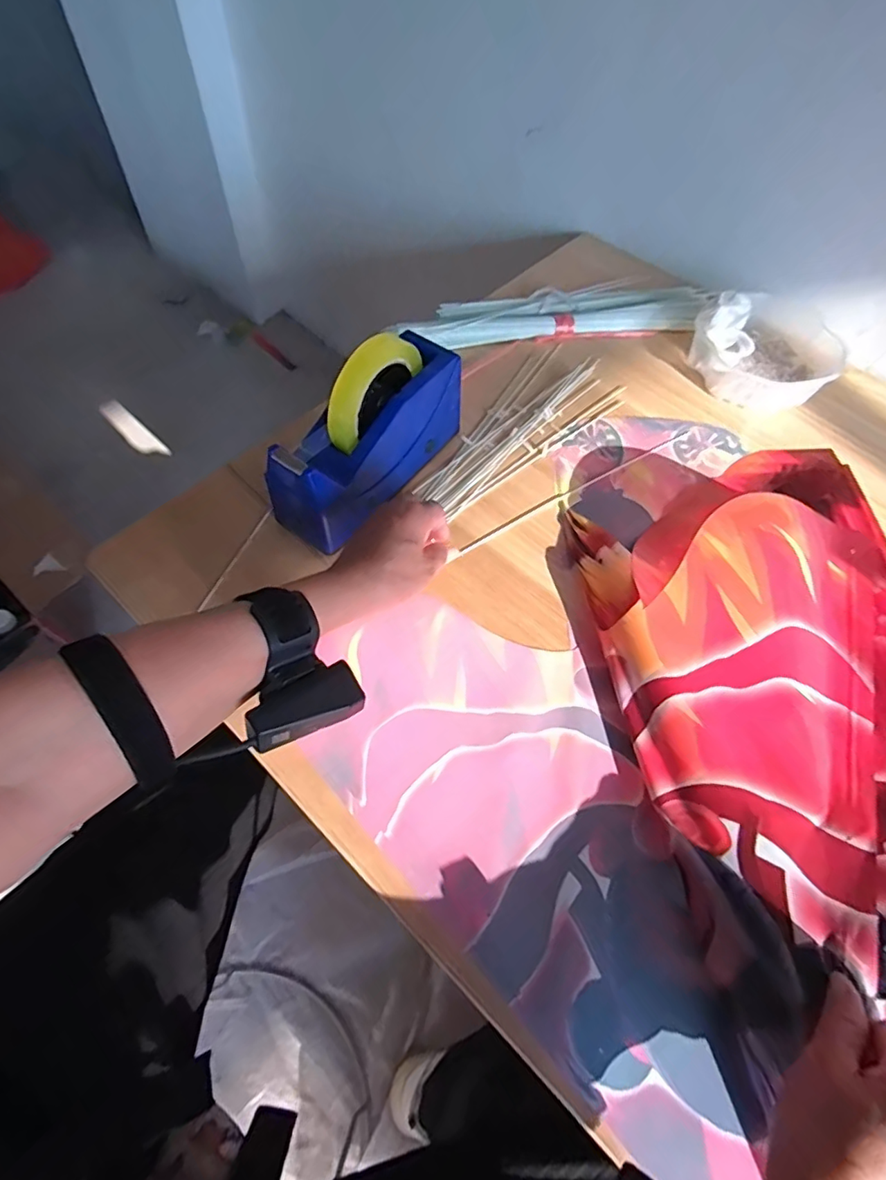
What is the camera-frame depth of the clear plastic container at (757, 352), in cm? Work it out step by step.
Opposite edges: (687, 357), (847, 356)
Real size across the line of sight ≈ 18.4 cm
Size in pixels = √((847 − 687)² + (357 − 356)²) = 160 px
Focal length ≈ 550 px
Depth = focal length × real size / size in pixels = 550 × 18.4 / 160 = 63.2 cm
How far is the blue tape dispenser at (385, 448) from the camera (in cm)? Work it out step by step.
Opposite edges: (447, 349), (284, 529)
Real size across the line of sight ≈ 21.5 cm
Size in pixels = √((447 − 284)² + (529 − 349)²) = 243 px
Depth = focal length × real size / size in pixels = 550 × 21.5 / 243 = 48.7 cm
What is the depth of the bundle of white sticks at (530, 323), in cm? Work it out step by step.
Opposite edges: (389, 329), (712, 299)
Real size across the line of sight ≈ 39.6 cm
Size in pixels = √((712 − 389)² + (329 − 299)²) = 324 px
Depth = focal length × real size / size in pixels = 550 × 39.6 / 324 = 67.2 cm
